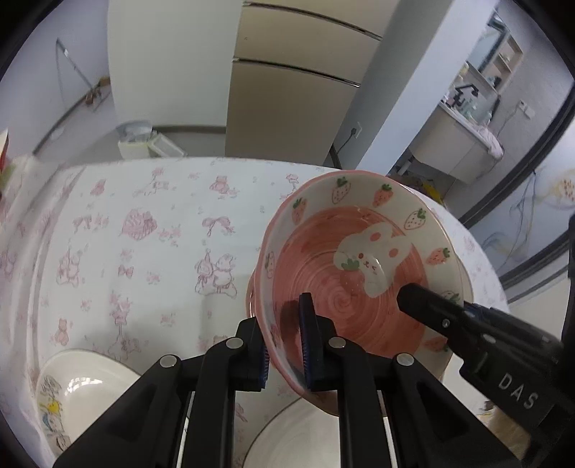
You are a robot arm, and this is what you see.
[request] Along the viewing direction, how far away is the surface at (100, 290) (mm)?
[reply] 164 millimetres
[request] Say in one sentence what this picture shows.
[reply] A black gripper is holding a pink bowl with a strawberry pattern above a table covered with a white and pink patterned cloth.
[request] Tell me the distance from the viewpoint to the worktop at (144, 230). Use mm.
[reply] 210 millimetres
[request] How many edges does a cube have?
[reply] 12 edges
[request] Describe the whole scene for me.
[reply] A black gripper holds a pink bowl decorated with strawberries, tilted so its inside faces the camera. Below it is a table with a white cloth printed with pink figures, and round white dishes sit near the bottom of the view. Behind the table are a beige cabinet, pale walls and a cluttered white surface off to the right.
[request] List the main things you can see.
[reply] Pink bowl, black gripper, patterned tablecloth, white dishes, beige cabinet
